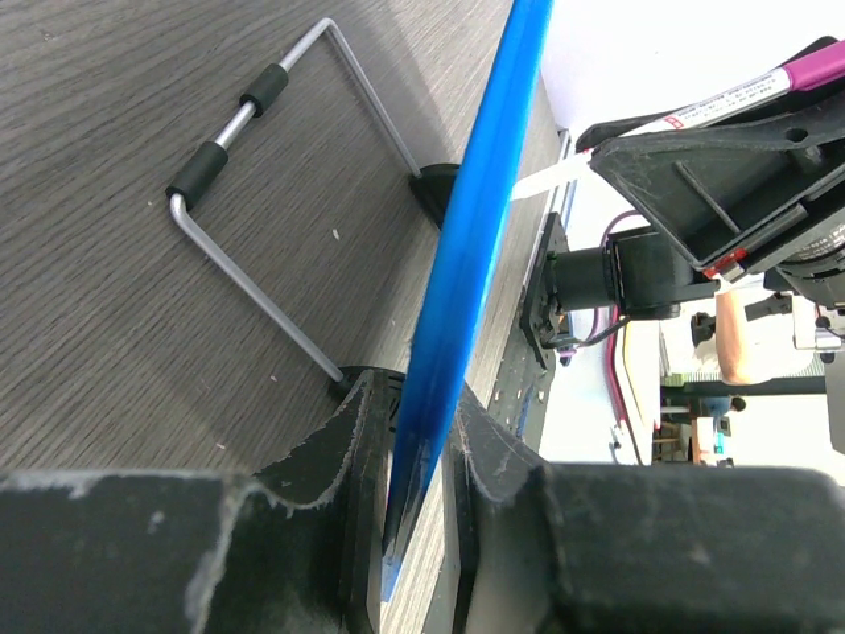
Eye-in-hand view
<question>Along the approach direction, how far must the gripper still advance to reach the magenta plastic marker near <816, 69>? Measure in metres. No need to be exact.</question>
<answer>0.13 metres</answer>
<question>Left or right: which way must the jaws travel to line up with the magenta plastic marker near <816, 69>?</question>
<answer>right</answer>
